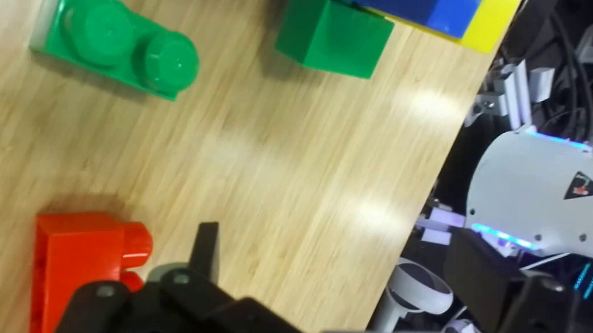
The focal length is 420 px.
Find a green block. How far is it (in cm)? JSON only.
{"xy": [333, 35], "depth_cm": 24.2}
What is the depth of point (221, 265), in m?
0.30
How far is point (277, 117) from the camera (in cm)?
29.8
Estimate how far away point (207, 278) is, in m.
0.12
